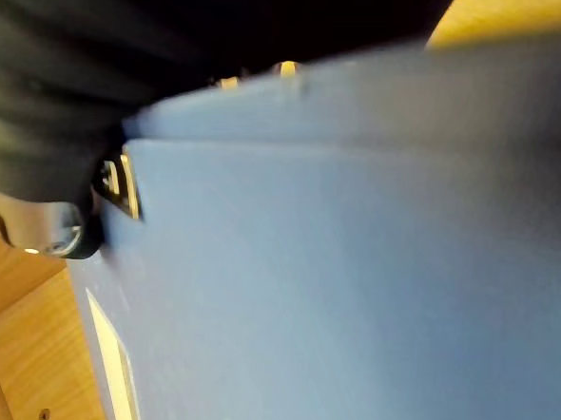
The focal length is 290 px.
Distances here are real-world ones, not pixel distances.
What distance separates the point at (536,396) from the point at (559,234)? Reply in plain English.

The point at (536,396) and the point at (559,234) sit about 1.4 centimeters from each other.

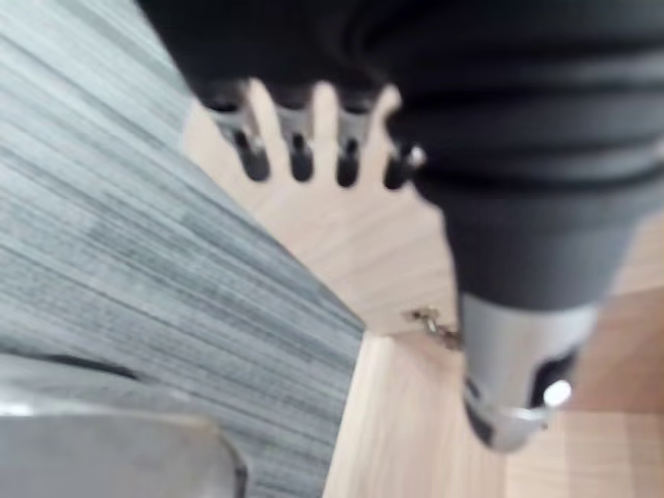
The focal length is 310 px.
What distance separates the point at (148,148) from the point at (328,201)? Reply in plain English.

The point at (148,148) and the point at (328,201) sit about 29.9 centimeters from each other.

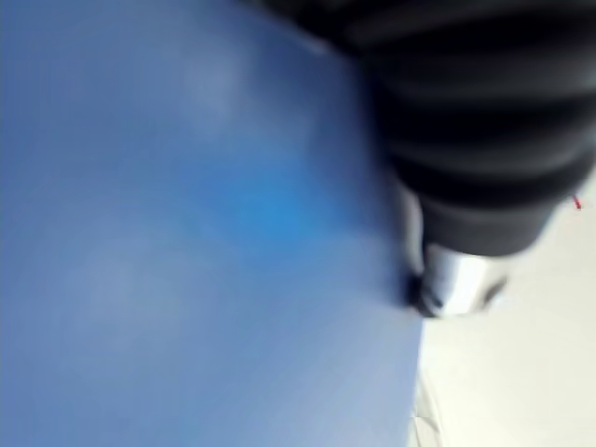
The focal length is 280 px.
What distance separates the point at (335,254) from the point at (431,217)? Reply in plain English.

The point at (335,254) and the point at (431,217) sit about 2.4 centimeters from each other.

